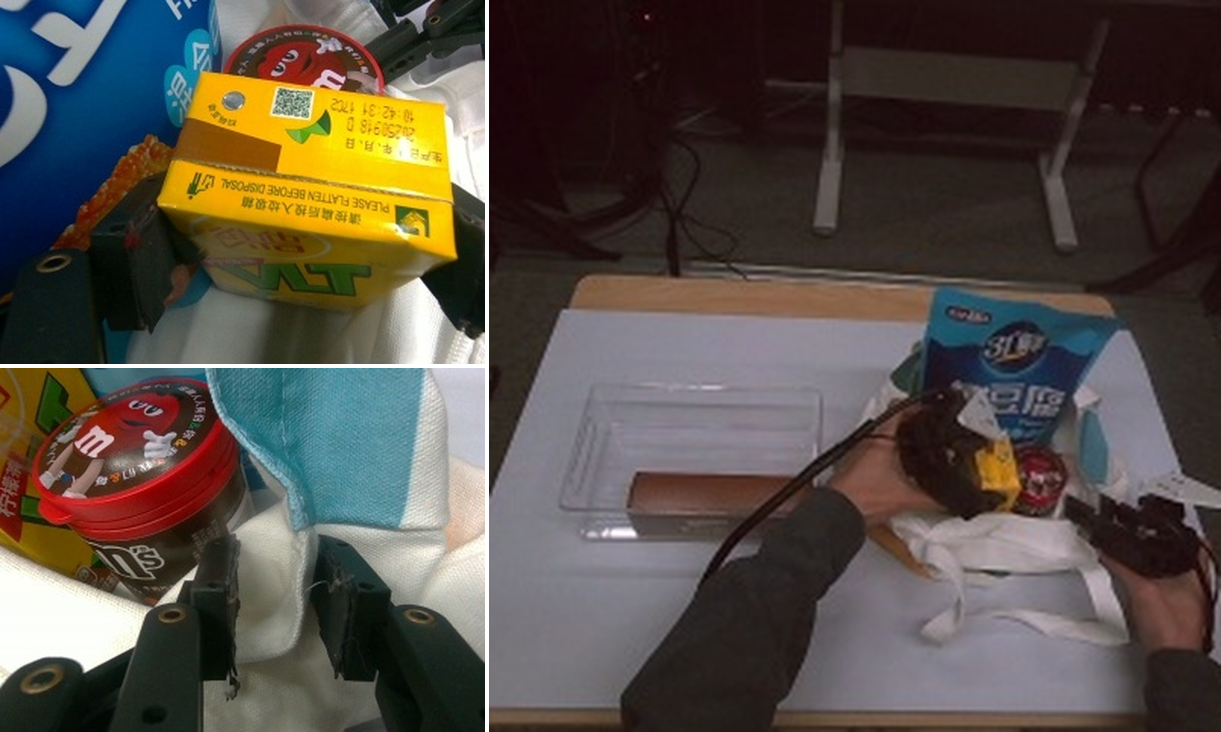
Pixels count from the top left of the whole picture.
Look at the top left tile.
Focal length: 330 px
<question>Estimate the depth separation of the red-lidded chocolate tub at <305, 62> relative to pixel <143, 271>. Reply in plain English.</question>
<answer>6.0cm behind.</answer>
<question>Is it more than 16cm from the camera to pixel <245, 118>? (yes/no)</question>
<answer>No.</answer>
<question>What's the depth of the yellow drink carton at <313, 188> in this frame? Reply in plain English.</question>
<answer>About 6.4cm.</answer>
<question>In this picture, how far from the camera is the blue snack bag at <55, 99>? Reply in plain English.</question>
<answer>Close to 6.3cm.</answer>
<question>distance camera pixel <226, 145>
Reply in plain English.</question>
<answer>6.9cm or so.</answer>
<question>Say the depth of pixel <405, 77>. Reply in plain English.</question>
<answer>Its depth is about 16.5cm.</answer>
